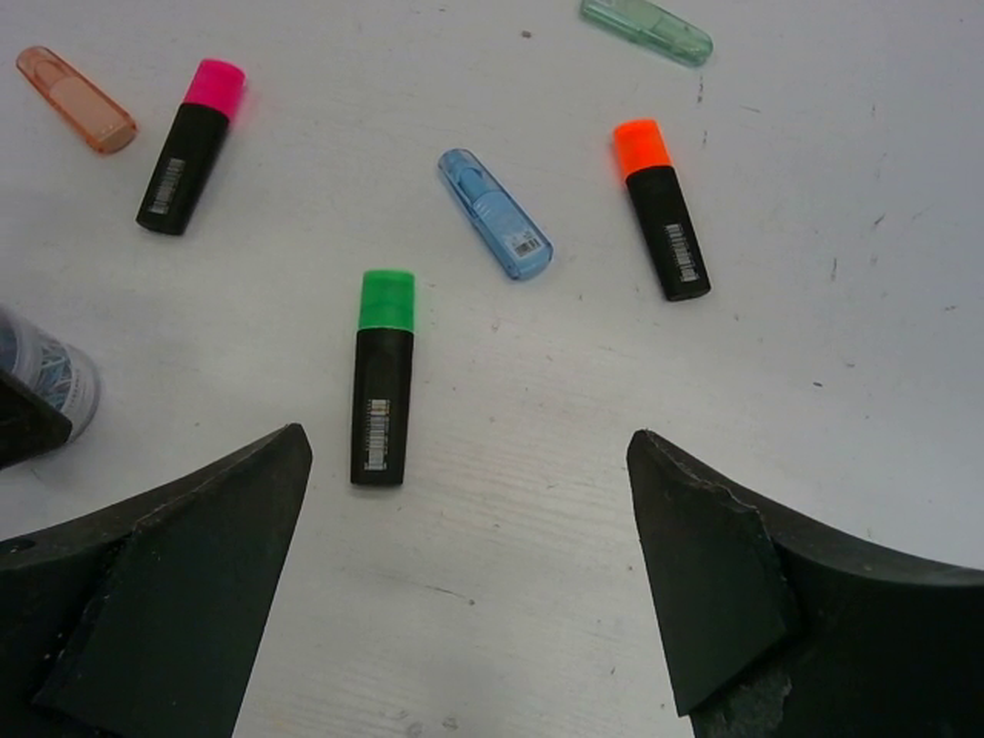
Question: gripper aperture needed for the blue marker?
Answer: Approximately 1.0 inches

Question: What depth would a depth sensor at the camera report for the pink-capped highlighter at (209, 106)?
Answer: Approximately 12.8 inches

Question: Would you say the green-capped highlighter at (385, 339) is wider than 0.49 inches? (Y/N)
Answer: Y

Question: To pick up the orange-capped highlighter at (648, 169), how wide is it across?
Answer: Approximately 1.0 inches

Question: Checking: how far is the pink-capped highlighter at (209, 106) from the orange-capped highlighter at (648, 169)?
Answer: Approximately 9.5 inches

